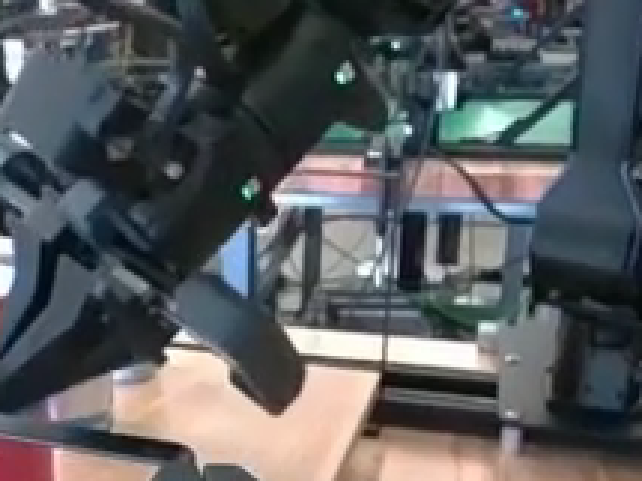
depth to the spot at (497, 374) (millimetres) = 750
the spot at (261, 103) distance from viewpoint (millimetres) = 375
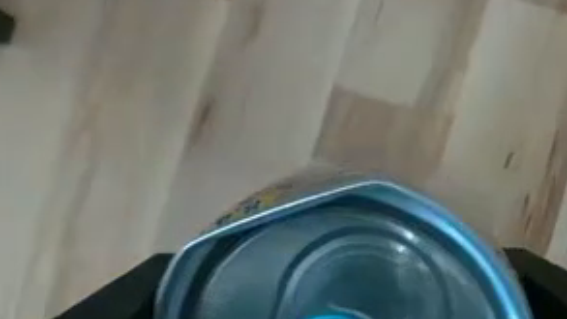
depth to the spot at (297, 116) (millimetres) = 223
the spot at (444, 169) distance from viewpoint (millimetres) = 221
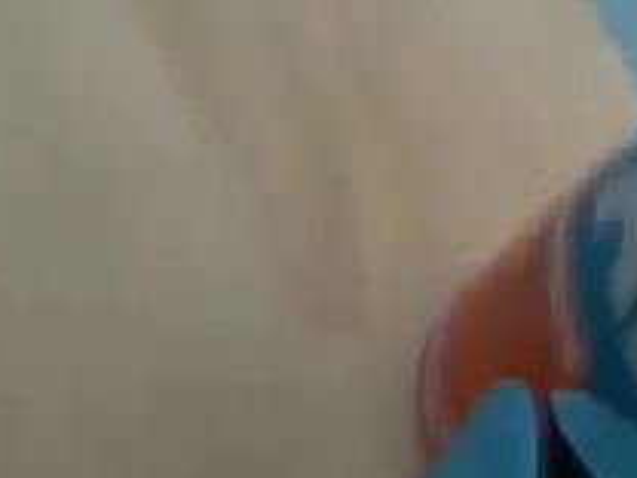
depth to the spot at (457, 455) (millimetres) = 84
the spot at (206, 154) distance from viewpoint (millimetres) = 198
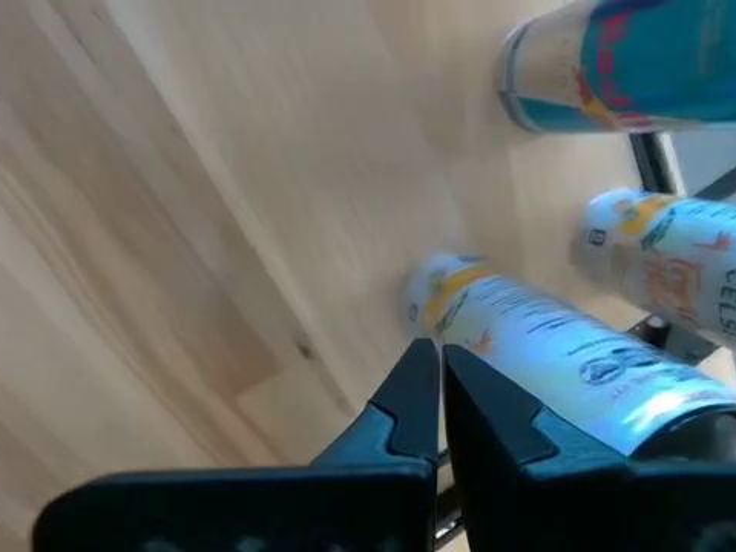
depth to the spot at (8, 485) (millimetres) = 273
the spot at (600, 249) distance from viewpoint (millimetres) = 239
